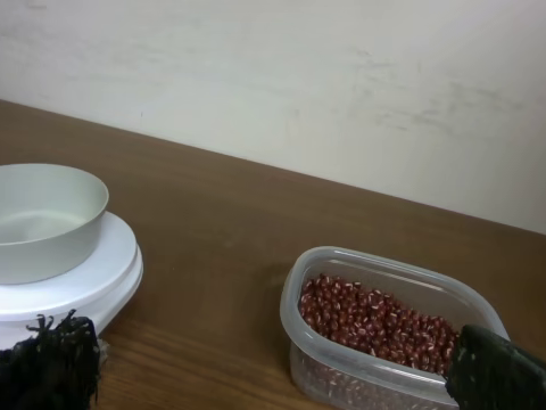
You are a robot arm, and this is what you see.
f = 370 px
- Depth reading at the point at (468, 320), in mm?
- 293 millimeters
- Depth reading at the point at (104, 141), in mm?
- 604 millimeters
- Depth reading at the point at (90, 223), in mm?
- 275 millimeters
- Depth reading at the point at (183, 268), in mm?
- 374 millimeters
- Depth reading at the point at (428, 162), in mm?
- 581 millimeters
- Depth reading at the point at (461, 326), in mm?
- 298 millimeters
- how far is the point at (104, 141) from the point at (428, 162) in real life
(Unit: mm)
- 523 millimeters
